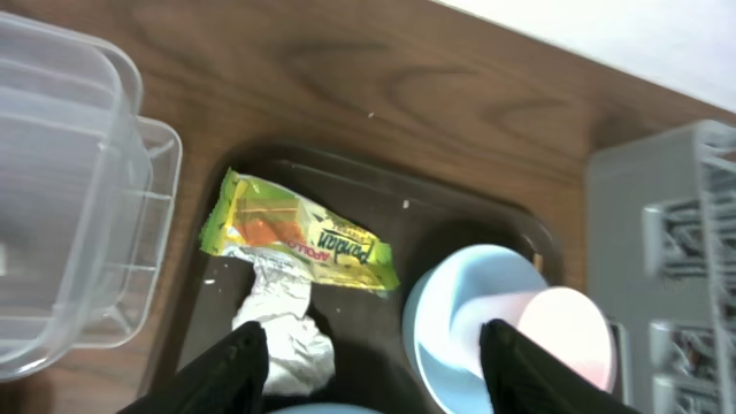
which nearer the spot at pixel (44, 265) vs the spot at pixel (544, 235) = spot at pixel (44, 265)
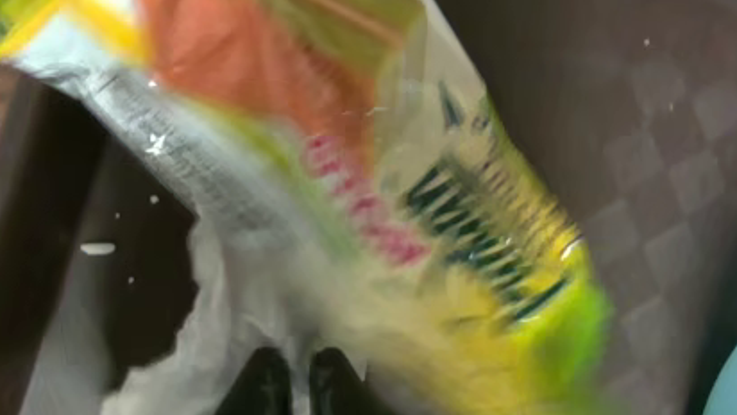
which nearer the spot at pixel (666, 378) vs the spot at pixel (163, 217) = spot at pixel (163, 217)
